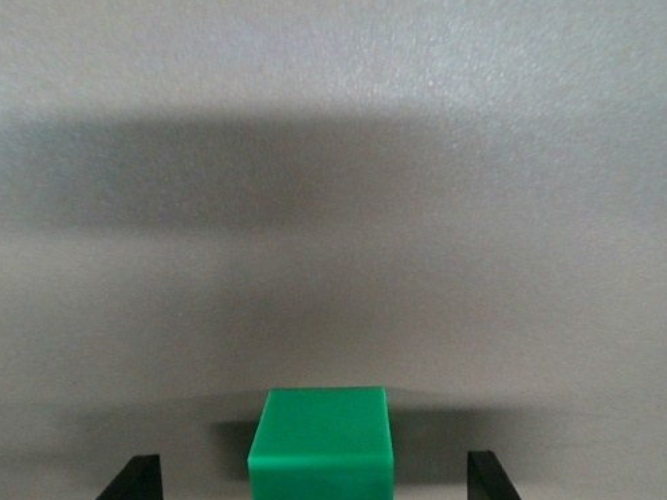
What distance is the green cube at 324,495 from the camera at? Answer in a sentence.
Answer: Looking through the camera, the green cube at 324,495 is about 0.126 m away.
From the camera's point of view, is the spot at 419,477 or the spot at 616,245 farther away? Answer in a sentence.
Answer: Of the spot at 616,245 and the spot at 419,477, the one farther from the camera is the spot at 419,477.
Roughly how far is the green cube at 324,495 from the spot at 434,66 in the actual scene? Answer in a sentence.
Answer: The segment joining the green cube at 324,495 and the spot at 434,66 has a length of 0.108 m.
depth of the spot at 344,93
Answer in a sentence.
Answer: The spot at 344,93 sits 0.129 m from the camera.
